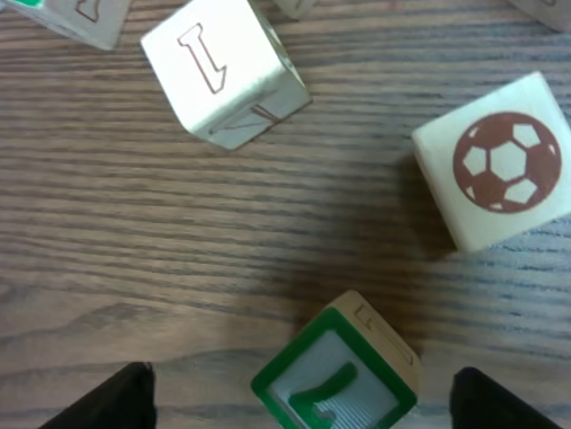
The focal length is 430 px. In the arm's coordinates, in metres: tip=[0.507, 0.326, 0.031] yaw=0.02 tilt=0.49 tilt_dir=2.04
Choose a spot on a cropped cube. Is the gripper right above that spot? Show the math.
Cropped cube: at (335, 386)
Where the gripper would land: (318, 382)
Gap right in the image ~ 0.004 m
Gap up in the image ~ -0.001 m
Image right, in the arm's axes = (cos(yaw), sin(yaw)) = (cos(0.02), sin(0.02)) = (1.000, 0.020)
Image up, in the arm's axes = (-sin(yaw), cos(yaw)) = (-0.020, 1.000)
Move = gap right * image right + gap up * image up = 0.004 * (1.000, 0.020) + (-0.001) * (-0.020, 1.000) = (0.004, -0.001) m
Target = tip + move = (0.507, 0.326) + (0.004, -0.001) = (0.511, 0.325) m
Length of the move = sqrt(0.004**2 + (-0.001)**2) = 0.004 m
Lined up (within 0.02 m)? 0.004 < 0.02, so yes
